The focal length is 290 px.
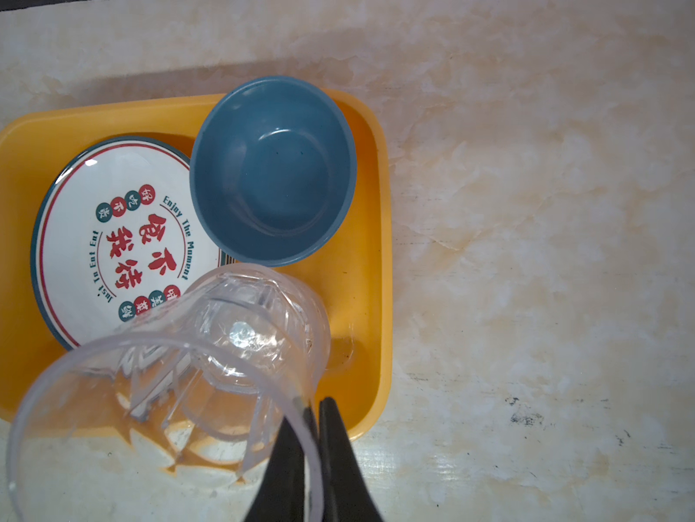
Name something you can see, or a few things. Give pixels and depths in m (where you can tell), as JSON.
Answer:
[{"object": "top tumbler", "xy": [159, 406]}, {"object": "blue bowl", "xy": [273, 172], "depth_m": 0.220}]

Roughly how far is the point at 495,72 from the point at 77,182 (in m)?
0.412

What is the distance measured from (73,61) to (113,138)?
0.154 meters

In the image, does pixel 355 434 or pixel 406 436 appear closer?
pixel 355 434

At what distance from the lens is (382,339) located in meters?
0.213

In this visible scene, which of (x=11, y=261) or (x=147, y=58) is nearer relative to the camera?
(x=11, y=261)

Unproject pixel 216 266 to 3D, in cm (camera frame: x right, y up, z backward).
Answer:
(-11.8, -0.4, -25.0)

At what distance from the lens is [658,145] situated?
286 mm

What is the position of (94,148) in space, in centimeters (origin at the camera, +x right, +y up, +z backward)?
(-23.7, 9.9, -24.2)

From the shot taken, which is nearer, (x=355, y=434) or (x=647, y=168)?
(x=355, y=434)

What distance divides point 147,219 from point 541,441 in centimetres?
40.2

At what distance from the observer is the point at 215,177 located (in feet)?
0.663

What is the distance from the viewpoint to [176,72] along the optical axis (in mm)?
292

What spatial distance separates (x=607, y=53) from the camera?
0.946 feet

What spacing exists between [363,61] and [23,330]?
1.363 feet

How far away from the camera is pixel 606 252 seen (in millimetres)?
285

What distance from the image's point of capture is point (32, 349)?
9.98 inches

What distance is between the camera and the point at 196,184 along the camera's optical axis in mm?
191
